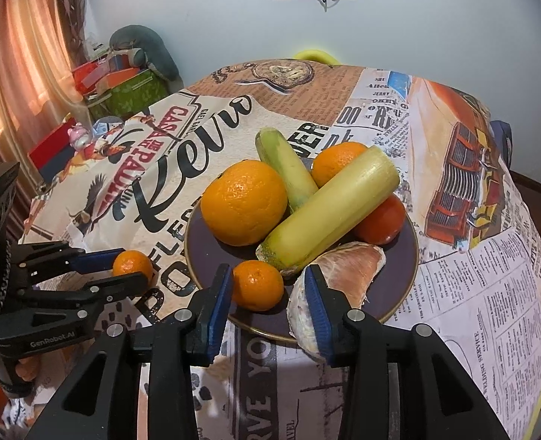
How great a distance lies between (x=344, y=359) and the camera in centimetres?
6.5

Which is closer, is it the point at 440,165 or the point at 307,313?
the point at 307,313

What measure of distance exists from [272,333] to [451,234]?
187mm

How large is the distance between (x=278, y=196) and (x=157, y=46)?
1.518m

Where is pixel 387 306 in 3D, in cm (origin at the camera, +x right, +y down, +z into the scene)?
(7.7, 5.7, 13.2)

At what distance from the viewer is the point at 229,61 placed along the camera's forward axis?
1.112 m

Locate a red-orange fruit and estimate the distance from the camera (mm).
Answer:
[385,222], 161 mm

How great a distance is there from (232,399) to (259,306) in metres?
0.068

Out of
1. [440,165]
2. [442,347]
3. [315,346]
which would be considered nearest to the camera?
[442,347]

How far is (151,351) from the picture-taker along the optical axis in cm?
6.1

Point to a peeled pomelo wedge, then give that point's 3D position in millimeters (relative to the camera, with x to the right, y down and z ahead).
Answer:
[353,271], at (54, 33, 142)

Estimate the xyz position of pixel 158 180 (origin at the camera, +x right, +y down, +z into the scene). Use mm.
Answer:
(-140, -48, 262)

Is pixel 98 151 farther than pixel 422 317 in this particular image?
Yes

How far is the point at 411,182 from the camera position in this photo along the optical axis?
221 mm

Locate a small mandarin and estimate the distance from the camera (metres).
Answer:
[258, 285], 0.128 metres

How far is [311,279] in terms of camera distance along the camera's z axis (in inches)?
4.17

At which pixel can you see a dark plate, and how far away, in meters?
(206,263), 0.165 meters

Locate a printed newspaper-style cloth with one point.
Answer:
[480,286]

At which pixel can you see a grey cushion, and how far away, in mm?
(139, 53), 988 mm

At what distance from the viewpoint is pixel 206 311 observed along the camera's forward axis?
0.081m

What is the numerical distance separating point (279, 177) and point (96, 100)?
5.148 feet

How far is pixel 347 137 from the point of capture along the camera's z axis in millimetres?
291

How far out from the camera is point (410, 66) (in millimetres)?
809
